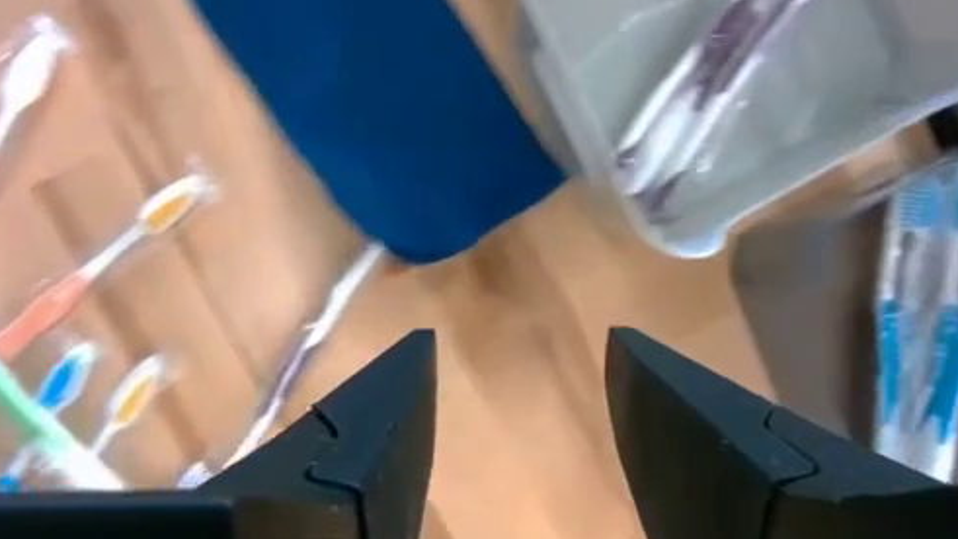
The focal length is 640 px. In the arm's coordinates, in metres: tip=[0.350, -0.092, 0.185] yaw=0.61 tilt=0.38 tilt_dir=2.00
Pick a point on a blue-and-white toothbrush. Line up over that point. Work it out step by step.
Blue-and-white toothbrush: pixel (918, 206)
Going straight down, the gripper lands at: (469, 296)
Gap right in the image ≈ 0.213 m
Gap up in the image ≈ 0.043 m
Image right, in the arm's axes = (cos(yaw), sin(yaw)) = (cos(0.61), sin(0.61)) = (0.820, 0.573)
Image up, in the arm's axes = (-sin(yaw), cos(yaw)) = (-0.573, 0.820)
Move = gap right · image right + gap up · image up = 0.213 · (0.820, 0.573) + 0.043 · (-0.573, 0.820) = (0.150, 0.157) m
Goal = tip + move = (0.350, -0.092) + (0.150, 0.157) = (0.500, 0.065) m
Length of the move = √(0.150² + 0.157²) = 0.217 m
Lined up already (within 0.02 m)? 0.217 ≥ 0.02, so no
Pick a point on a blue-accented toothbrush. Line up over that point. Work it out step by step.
Blue-accented toothbrush: pixel (63, 383)
Going straight down, the gripper lands at: (469, 296)
Gap right in the image ≈ -0.177 m
Gap up in the image ≈ -0.036 m
Image right, in the arm's axes = (cos(yaw), sin(yaw)) = (cos(0.61), sin(0.61)) = (0.820, 0.573)
Image up, in the arm's axes = (-sin(yaw), cos(yaw)) = (-0.573, 0.820)
Move = gap right · image right + gap up · image up = -0.177 · (0.820, 0.573) + (-0.036) · (-0.573, 0.820) = (-0.125, -0.131) m
Goal = tip + move = (0.350, -0.092) + (-0.125, -0.131) = (0.225, -0.223) m
Length of the move = √((-0.125)² + (-0.131)²) = 0.181 m
Lined up already (within 0.02 m)? 0.181 ≥ 0.02, so no
